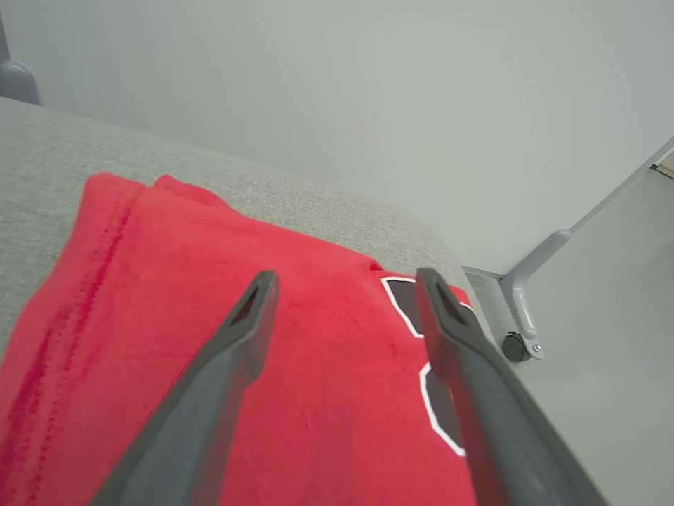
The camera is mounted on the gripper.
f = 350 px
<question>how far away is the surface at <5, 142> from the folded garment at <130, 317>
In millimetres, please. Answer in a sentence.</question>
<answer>The segment joining the folded garment at <130, 317> and the surface at <5, 142> has a length of 167 mm.</answer>
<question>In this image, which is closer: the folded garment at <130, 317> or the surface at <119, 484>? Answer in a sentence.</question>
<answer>Looking at the folded garment at <130, 317> and the surface at <119, 484>, the camera sits closer to the surface at <119, 484>.</answer>
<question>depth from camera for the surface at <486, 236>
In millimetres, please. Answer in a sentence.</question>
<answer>Relative to the camera, the surface at <486, 236> sits at a depth of 711 mm.</answer>
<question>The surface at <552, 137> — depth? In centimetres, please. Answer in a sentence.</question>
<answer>The estimated depth of the surface at <552, 137> from the camera is 55 cm.</answer>
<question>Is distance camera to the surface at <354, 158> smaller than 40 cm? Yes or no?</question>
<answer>no</answer>
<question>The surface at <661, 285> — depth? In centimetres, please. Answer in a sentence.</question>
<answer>Looking through the camera, the surface at <661, 285> is about 140 cm away.</answer>
